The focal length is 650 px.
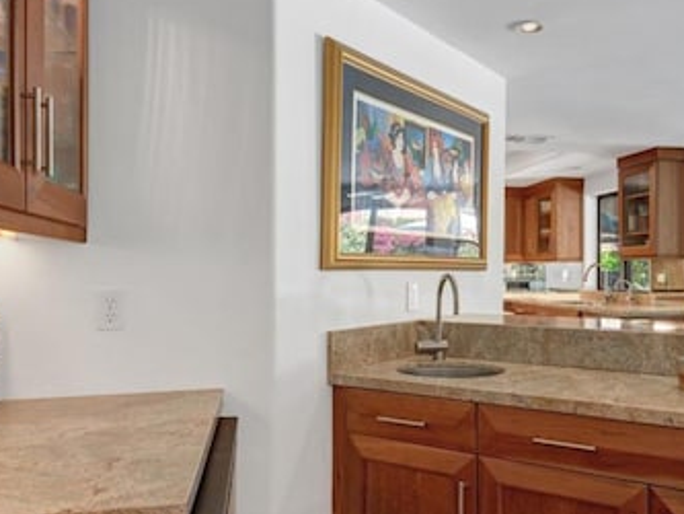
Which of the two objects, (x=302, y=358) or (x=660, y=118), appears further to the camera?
(x=660, y=118)

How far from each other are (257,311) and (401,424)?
56 centimetres

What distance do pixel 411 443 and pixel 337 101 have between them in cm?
113

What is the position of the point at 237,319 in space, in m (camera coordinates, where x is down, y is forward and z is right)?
(0.19, 1.96, -0.30)

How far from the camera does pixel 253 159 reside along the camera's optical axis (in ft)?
6.47

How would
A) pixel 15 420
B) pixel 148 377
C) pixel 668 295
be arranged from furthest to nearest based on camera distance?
pixel 668 295 → pixel 148 377 → pixel 15 420

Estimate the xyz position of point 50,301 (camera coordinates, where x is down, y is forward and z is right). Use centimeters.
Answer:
(13, 193, -81)

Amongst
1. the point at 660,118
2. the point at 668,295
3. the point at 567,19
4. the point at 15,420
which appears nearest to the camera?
the point at 15,420

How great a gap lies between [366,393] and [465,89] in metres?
1.63

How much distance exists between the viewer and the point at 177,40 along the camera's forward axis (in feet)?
6.56

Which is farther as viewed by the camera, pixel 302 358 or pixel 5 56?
pixel 302 358

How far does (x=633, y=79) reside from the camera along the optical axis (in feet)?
11.2

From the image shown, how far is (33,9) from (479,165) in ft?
6.65

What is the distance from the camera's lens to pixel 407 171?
8.40 feet

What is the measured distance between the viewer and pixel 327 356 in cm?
217

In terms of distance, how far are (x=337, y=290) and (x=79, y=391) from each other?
832 mm

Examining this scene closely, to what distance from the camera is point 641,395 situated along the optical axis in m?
1.70

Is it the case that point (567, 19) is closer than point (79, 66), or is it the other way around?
point (79, 66)

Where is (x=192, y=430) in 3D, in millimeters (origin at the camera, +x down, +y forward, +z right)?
(391, 1502, -330)

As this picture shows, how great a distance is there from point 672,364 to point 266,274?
1.30m

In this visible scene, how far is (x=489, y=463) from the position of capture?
1.82 m

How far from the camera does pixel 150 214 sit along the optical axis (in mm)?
1976

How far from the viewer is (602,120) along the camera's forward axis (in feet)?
14.3
